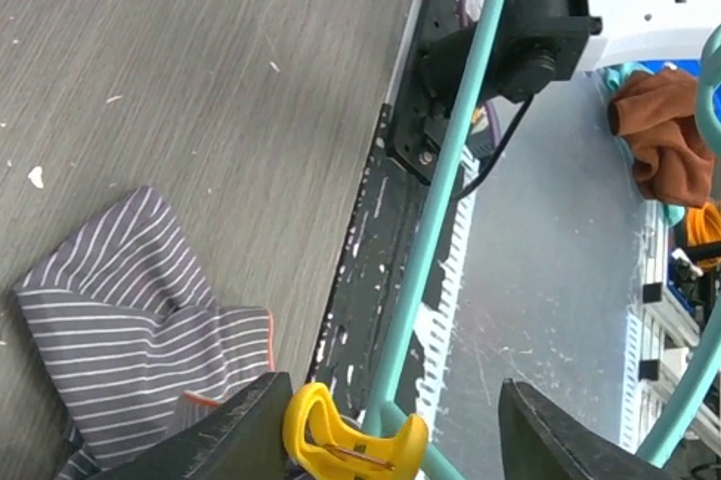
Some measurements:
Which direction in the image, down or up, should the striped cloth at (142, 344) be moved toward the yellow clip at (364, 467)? down
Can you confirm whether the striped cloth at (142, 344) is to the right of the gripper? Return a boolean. False
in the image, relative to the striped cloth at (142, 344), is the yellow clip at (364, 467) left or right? right
